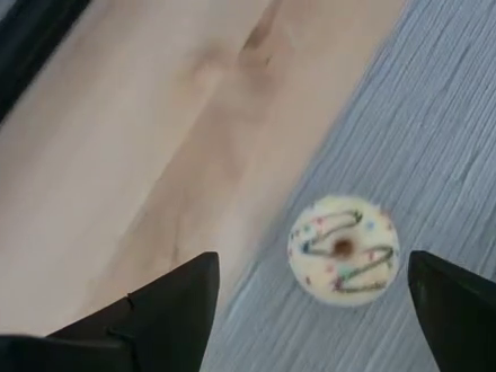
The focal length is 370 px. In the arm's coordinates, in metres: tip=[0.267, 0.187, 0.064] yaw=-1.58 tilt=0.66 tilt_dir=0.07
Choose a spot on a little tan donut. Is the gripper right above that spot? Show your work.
Little tan donut: at (344, 238)
Where the gripper would land: (314, 286)
Error right in the picture ≈ 0.014 m
Error up in the picture ≈ 0.020 m
Picture right, in the arm's axes = (cos(yaw), sin(yaw)) = (cos(-1.58), sin(-1.58)) = (-0.009, -1.000)
Picture up, in the arm's axes = (-sin(yaw), cos(yaw)) = (1.000, -0.009)
Move = error right * picture right + error up * picture up = 0.014 * (-0.009, -1.000) + 0.020 * (1.000, -0.009) = (0.020, -0.014) m
Target = tip + move = (0.267, 0.187) + (0.020, -0.014) = (0.287, 0.173) m
Distance to move = sqrt(0.020^2 + (-0.014)^2) = 0.024 m
Lined up (within 0.02 m)? 0.024 >= 0.02, so no
